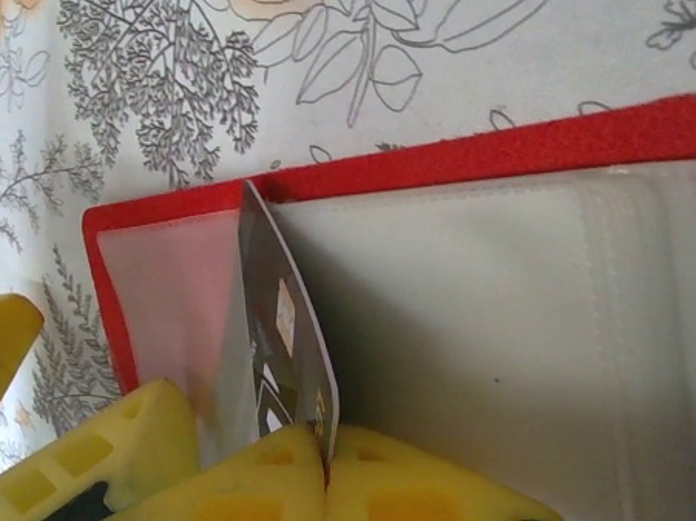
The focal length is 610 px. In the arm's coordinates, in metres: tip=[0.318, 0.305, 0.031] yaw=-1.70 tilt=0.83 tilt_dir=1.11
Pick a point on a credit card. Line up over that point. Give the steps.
Credit card: at (283, 336)
Where the gripper would land: (381, 424)
Error right in the picture ≈ -0.018 m
Error up in the picture ≈ 0.013 m
Picture right, in the arm's axes = (cos(yaw), sin(yaw)) = (cos(-1.70), sin(-1.70)) = (-0.129, -0.992)
Picture up, in the arm's axes = (-sin(yaw), cos(yaw)) = (0.992, -0.129)
Move = error right × picture right + error up × picture up = -0.018 × (-0.129, -0.992) + 0.013 × (0.992, -0.129) = (0.015, 0.016) m
Goal = tip + move = (0.318, 0.305) + (0.015, 0.016) = (0.333, 0.321) m
Distance to move = √(0.015² + 0.016²) = 0.022 m
Lined up to begin with (within 0.02 m)? 0.022 ≥ 0.02, so no
